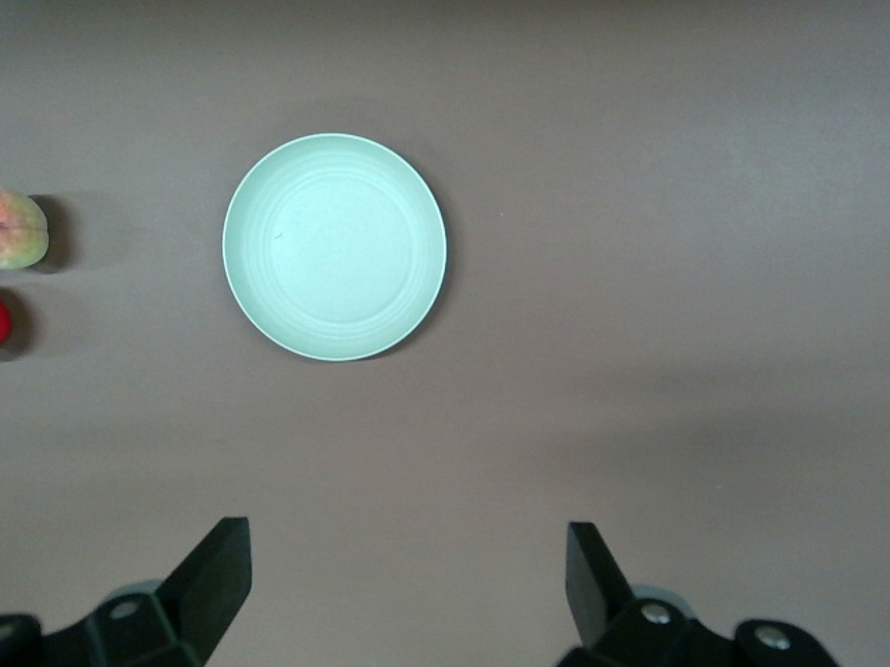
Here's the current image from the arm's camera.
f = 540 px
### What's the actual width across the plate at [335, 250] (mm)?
226 millimeters

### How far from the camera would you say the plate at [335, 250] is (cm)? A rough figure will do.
56 centimeters

